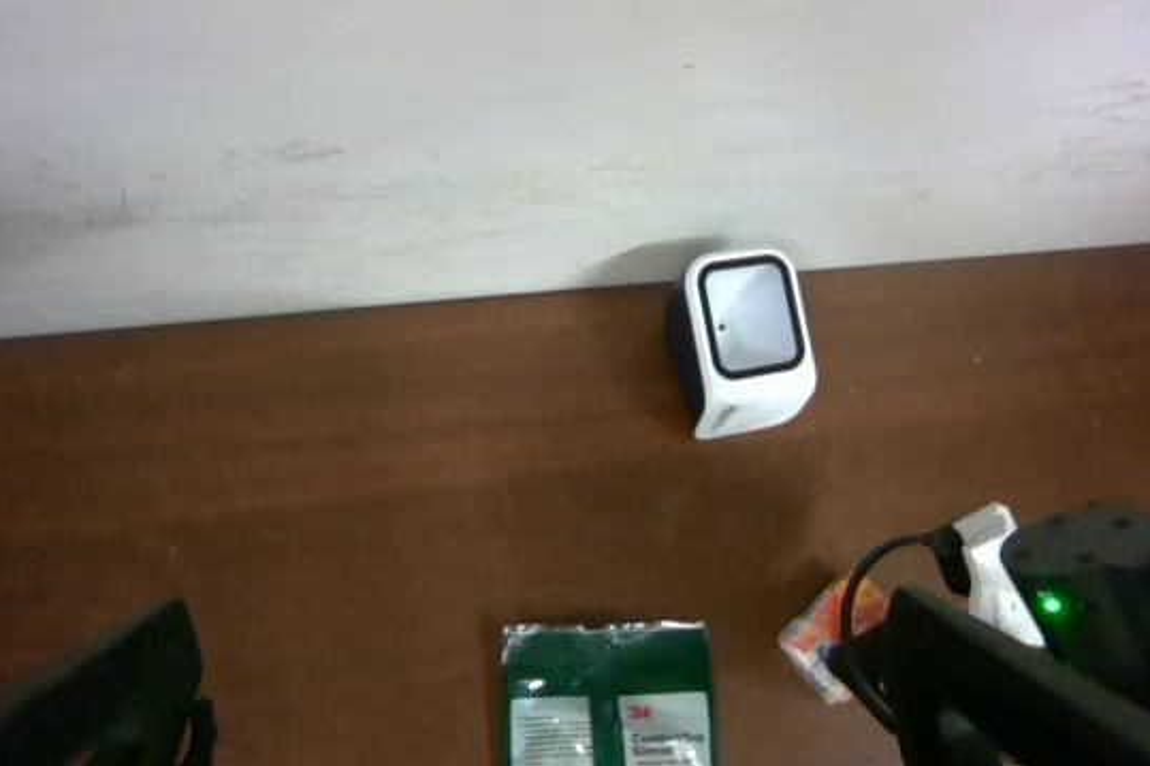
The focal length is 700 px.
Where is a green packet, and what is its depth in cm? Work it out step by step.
Location: (607, 685)
Edge pixels: (505, 699), (712, 693)
Size in the image = √((712 - 505)² + (699 - 693)²) = 207 px
Actual size ≈ 13.8 cm
Depth = focal length · actual size / size in the image = 700 · 13.8 / 207 = 46.7 cm
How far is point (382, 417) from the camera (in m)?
0.515
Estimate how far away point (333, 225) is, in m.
0.451
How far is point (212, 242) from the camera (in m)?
0.445
